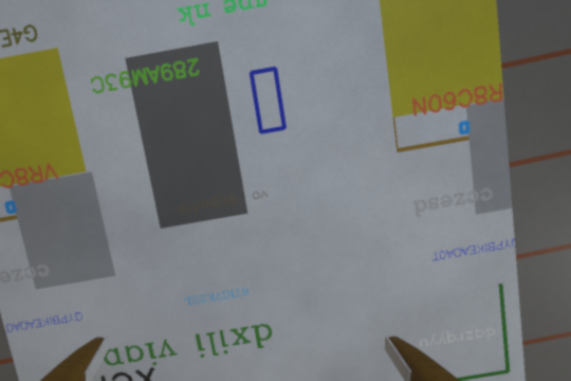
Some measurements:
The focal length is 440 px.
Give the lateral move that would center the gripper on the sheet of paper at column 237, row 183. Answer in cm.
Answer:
0.3 cm to the left.
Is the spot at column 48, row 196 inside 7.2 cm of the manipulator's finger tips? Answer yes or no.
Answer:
No.
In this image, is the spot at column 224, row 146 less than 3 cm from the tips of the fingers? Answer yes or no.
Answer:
No.
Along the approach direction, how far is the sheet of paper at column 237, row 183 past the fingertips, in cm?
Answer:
Around 4.0 cm.
